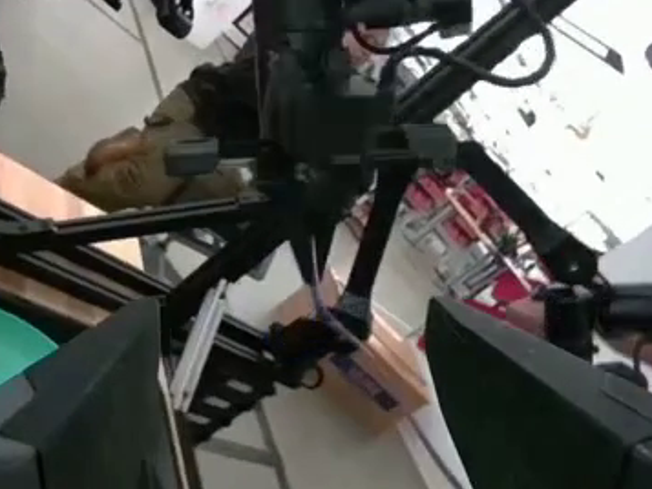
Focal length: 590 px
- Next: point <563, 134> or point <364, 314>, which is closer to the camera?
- point <364, 314>
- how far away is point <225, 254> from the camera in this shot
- 67.1 cm
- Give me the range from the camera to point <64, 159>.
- 242.1 cm
